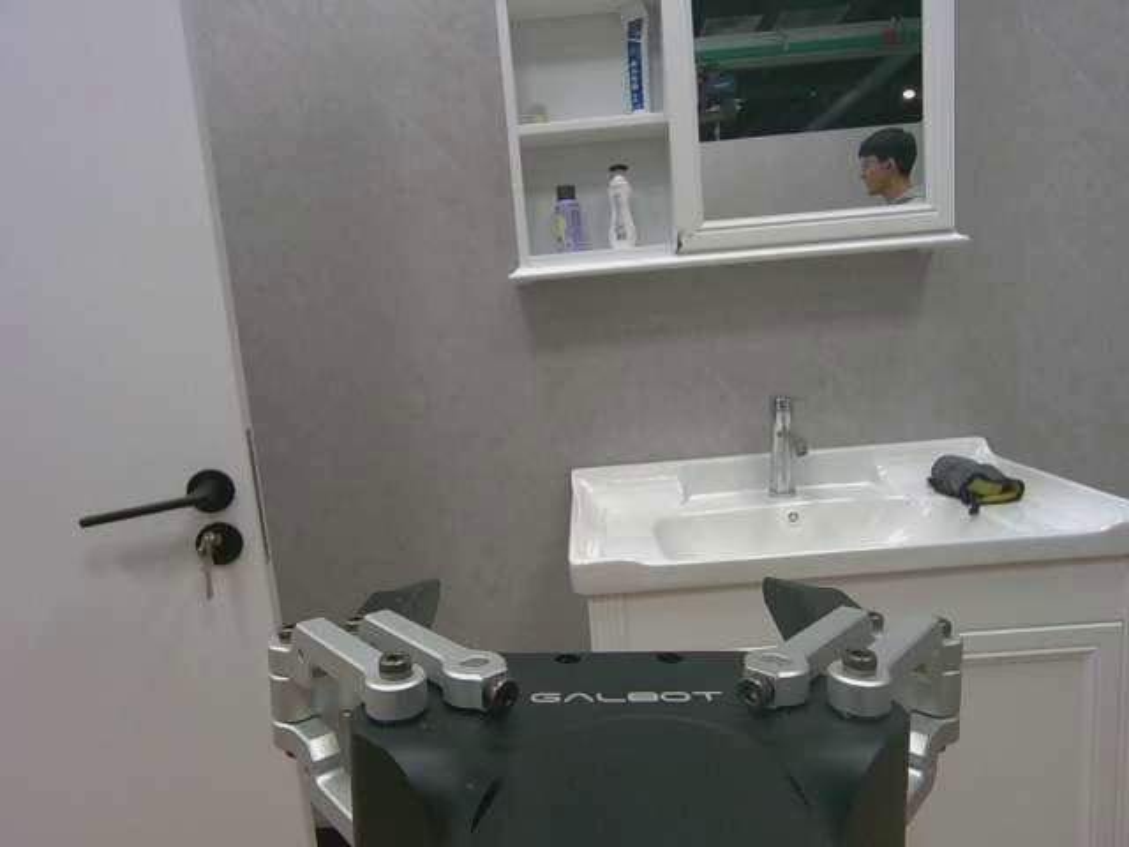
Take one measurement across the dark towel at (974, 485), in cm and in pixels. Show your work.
Real size ≈ 13.1 cm
Edge pixels: (935, 464), (1005, 502)
Apparent size = sqrt((1005 - 935)^2 + (502 - 464)^2) = 80 px
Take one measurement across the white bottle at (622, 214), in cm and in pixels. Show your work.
Real size ≈ 14.7 cm
Edge pixels: (622, 164), (622, 247)
Apparent size = 247 - 164 = 83 px
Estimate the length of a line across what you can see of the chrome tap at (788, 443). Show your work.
Real size ≈ 18.7 cm
Edge pixels: (786, 497), (790, 398)
Apparent size = sqrt((790 - 786)^2 + (497 - 398)^2) = 99 px
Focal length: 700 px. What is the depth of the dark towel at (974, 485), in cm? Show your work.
Depth = focal length * real size / apparent size = 700 * 13.1 / 80 = 114.6 cm
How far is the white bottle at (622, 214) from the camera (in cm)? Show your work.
Depth = focal length * real size / apparent size = 700 * 14.7 / 83 = 124.0 cm
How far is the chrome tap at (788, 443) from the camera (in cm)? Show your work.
Depth = focal length * real size / apparent size = 700 * 18.7 / 99 = 132.2 cm
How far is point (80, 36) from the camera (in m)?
0.746
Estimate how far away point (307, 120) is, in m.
1.290
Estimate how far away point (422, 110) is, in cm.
128.1
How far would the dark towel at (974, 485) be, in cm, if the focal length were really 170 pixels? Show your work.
Depth = focal length * real size / apparent size = 170 * 13.1 / 80 = 27.8 cm
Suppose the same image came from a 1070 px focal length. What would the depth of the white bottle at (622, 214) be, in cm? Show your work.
Depth = focal length * real size / apparent size = 1070 * 14.7 / 83 = 189.5 cm
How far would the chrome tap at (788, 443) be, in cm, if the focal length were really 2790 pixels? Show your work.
Depth = focal length * real size / apparent size = 2790 * 18.7 / 99 = 527.0 cm
